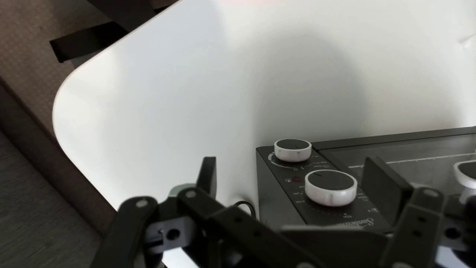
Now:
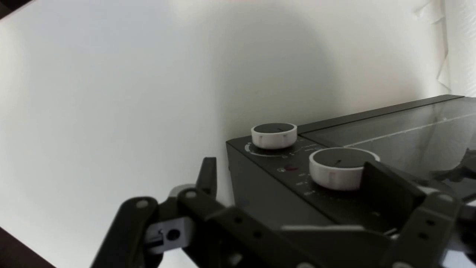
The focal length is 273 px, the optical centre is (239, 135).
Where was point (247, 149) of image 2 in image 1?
[269, 157]
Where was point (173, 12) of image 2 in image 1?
[226, 42]
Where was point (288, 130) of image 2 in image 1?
[302, 148]
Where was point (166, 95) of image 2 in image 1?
[214, 106]
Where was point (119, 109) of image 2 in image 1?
[178, 114]
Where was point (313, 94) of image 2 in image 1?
[340, 115]
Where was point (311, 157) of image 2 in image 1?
[307, 176]
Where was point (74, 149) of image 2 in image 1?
[145, 140]
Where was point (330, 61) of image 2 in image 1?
[360, 86]
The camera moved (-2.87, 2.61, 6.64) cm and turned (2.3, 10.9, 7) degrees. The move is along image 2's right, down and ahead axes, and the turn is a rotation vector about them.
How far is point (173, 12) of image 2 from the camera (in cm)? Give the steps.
Same point in image 1: (226, 42)
Lens distortion: small
Corrected for the turn = (226, 42) rotated by (-2.3, -10.9, -7) degrees = (163, 57)
Disparity in y = 57 - 12 = 45 px
Pixels from centre = 57 - 135 = -78 px
Depth = (focal length * move down - pixels from centre * move ahead) / disparity = (273 * 2.61 - (-78) * 6.64) / 45 = (712.53 - (-517.92)) / 45 = 1230.45 / 45 = 27.3 cm
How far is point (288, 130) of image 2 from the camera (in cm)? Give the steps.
Same point in image 1: (302, 148)
Lens distortion: small
Corrected for the turn = (302, 148) rotated by (-2.3, -10.9, -7) degrees = (251, 154)
Disparity in x = 251 - 288 = -37 px
Pixels from centre = 251 - 239 = 12 px
Depth = (focal length * move right - pixels from centre * move ahead) / disparity = (273 * (-2.87) - 12 * 6.64) / (-37) = (-783.51 - 79.68) / (-37) = -863.19 / (-37) = 23.3 cm
